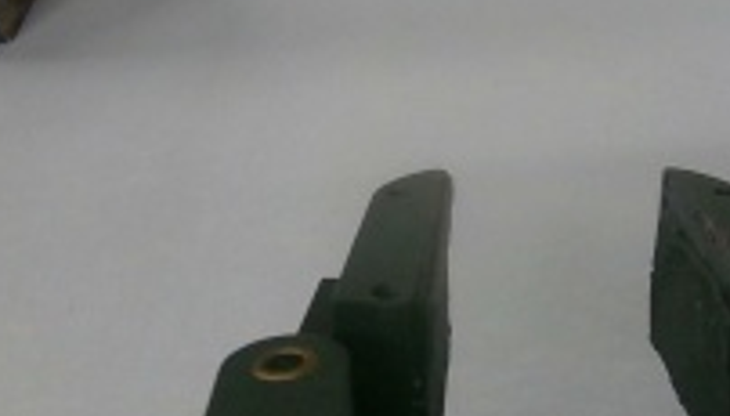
As seen in the photo, which lies farther from the camera: the spot at pixel (684, 92) or the spot at pixel (290, 168)? Answer in a sentence.
Answer: The spot at pixel (290, 168), it's more distant.
Depth ordering question: the spot at pixel (449, 12) in front of the spot at pixel (392, 283) relative to the camera? (Y/N)
Answer: N
depth of the spot at pixel (598, 164)
Use cm. Tell me briefly.
Answer: Roughly 17 centimeters from the viewpoint.
